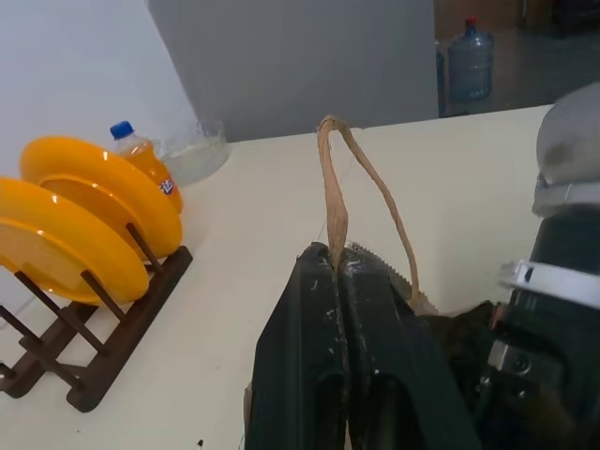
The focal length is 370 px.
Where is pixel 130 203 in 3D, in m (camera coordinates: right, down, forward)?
(-0.170, -0.026, 0.375)

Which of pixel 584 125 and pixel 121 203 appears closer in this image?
pixel 584 125

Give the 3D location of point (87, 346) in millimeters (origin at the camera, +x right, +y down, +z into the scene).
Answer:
(-231, 128, 402)

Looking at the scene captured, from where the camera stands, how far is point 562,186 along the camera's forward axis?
162 mm

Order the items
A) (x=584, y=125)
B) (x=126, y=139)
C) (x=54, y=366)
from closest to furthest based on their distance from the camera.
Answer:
(x=584, y=125)
(x=54, y=366)
(x=126, y=139)

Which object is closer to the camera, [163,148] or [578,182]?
[578,182]

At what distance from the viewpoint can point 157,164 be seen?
539mm

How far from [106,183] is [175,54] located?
1.635 feet

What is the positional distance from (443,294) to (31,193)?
35.9 centimetres

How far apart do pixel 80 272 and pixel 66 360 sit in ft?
0.392

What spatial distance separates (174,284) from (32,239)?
160 millimetres

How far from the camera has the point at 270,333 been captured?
0.067m

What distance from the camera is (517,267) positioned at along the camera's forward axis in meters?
0.162

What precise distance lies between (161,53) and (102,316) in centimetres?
53.9

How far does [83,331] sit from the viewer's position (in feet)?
1.126

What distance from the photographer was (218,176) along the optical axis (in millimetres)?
651

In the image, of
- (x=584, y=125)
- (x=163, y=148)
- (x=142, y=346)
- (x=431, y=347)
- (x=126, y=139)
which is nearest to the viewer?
(x=431, y=347)

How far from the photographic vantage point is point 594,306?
0.138 meters

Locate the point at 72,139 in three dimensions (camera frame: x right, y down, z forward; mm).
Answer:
(-215, -86, 349)

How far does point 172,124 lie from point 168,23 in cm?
19.0

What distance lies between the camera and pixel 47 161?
358 millimetres

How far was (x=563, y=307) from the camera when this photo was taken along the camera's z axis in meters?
0.144

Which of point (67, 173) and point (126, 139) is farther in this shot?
point (126, 139)
